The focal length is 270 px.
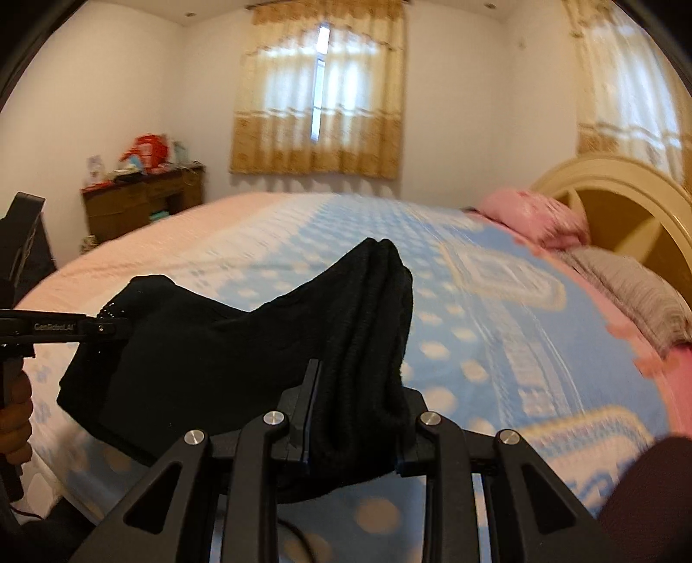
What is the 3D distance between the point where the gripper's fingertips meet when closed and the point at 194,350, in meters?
0.097

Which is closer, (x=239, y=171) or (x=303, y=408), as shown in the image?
(x=303, y=408)

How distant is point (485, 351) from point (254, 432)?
0.305 meters

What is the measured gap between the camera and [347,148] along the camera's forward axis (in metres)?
2.018

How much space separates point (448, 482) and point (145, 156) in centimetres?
275.5

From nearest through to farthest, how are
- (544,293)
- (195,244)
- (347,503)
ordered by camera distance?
(347,503) < (544,293) < (195,244)

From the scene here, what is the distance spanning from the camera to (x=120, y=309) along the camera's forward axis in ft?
0.601

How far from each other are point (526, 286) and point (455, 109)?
213.7 cm

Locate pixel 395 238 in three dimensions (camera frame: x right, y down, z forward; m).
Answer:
(0.125, -0.158, 0.693)

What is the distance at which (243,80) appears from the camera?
1.739 meters

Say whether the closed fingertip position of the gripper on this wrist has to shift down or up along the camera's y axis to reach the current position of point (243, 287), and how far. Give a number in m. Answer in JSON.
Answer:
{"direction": "up", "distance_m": 0.053}

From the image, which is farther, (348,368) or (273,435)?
(348,368)

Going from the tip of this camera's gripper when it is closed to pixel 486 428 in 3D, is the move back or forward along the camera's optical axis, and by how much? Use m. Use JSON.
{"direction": "forward", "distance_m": 0.074}

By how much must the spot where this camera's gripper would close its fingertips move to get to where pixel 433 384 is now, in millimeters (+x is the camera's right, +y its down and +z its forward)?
(84, 50, 121)

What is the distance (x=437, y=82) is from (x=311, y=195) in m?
1.668

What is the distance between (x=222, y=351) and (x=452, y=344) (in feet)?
0.874

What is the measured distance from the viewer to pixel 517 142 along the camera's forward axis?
1579 millimetres

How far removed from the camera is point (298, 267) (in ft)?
1.584

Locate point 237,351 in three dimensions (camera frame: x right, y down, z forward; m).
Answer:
(-0.061, 0.029, 0.135)

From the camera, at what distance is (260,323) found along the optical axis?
143mm

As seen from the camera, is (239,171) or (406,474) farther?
(239,171)

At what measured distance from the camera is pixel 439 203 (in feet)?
7.148

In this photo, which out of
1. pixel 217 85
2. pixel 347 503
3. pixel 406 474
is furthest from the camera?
pixel 217 85

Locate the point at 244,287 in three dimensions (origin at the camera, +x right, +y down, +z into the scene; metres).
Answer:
(-0.164, -0.017, 0.398)

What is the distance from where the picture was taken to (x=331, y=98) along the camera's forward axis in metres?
1.829

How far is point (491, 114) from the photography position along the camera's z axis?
1.728 metres

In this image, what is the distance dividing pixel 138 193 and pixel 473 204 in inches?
109.87
